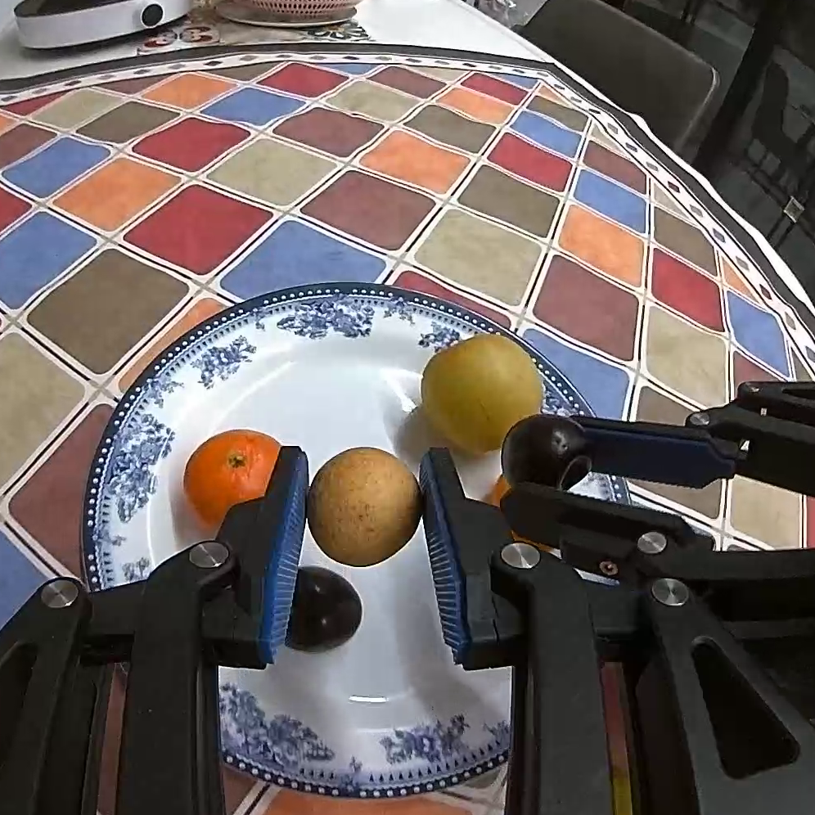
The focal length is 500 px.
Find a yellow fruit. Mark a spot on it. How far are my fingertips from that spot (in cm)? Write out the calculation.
Where the fingertips would meet: at (362, 465), depth ~ 13.1 cm
Yellow fruit: at (480, 385), depth ~ 18.1 cm
Ahead = object depth - fingertip depth = 18.1 - 13.1 = 5.0 cm
Right of the fingertips ~ 4.3 cm
Down from the fingertips ~ -1.6 cm
Total distance = sqrt(ahead**2 + right**2 + down**2) = sqrt(5.0**2 + 4.3**2 + (-1.6)**2) = 6.8 cm
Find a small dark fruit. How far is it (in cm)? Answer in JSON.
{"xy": [326, 603], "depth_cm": 14.0}
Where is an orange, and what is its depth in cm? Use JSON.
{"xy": [230, 466], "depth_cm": 15.7}
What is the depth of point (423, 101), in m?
0.43
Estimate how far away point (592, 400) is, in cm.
23.7
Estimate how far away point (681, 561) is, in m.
0.08
